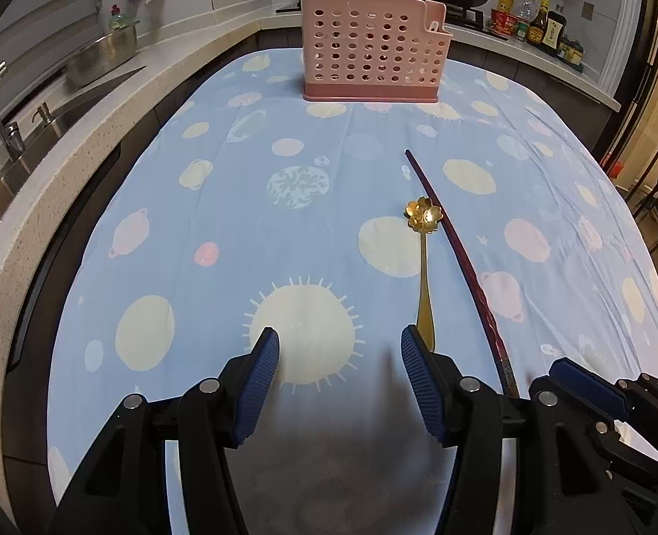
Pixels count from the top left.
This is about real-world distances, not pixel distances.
> Measure the straight-line distance from pixel (327,135) to pixel (357,185). Reply in plain English.
Roughly 7.9 centimeters in a straight line.
> How far does pixel (201,159) sit from pixel (515,104)? Reply in plain English.
49.5 centimeters
> What's the z-distance of pixel (515,104) from the camera? Reply in plain English.
The depth is 34.2 centimeters.
> Looking at this photo, is pixel (205,419) or pixel (201,159) farther from where the picture was taken? Reply in plain English.
pixel (201,159)
> Between pixel (458,364) and pixel (205,419), how far is it? Reply in plain English.
Estimated: 13.7 centimeters.
> What's the camera depth reading for pixel (327,135)? Reply in plain English.
25.5 centimeters.
